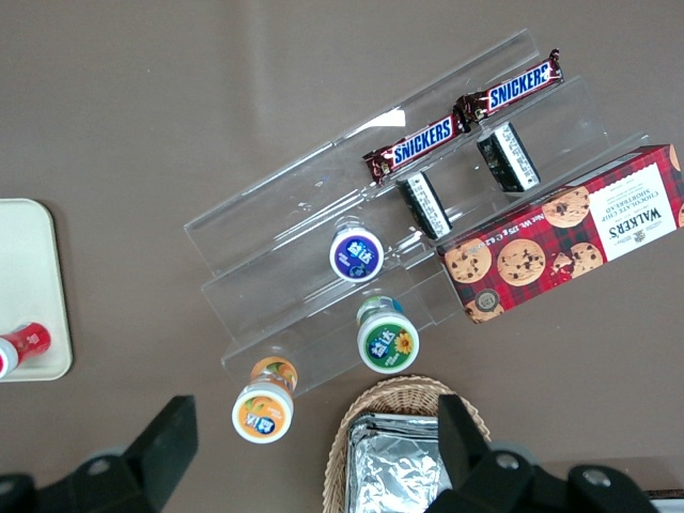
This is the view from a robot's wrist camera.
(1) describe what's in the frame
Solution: A gray surface holds a clear stepped organizer with candy bars and small items on it, a red plaid cookie box, small gum bottles, a pale tray and a wicker basket with a foil package, with black gripper fingers at the bottom.
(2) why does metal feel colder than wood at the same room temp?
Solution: Metal conducts heat away from your skin faster than wood does.
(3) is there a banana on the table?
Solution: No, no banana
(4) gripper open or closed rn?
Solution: Open, fingers apart
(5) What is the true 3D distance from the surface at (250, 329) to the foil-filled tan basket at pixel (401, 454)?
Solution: 262 mm
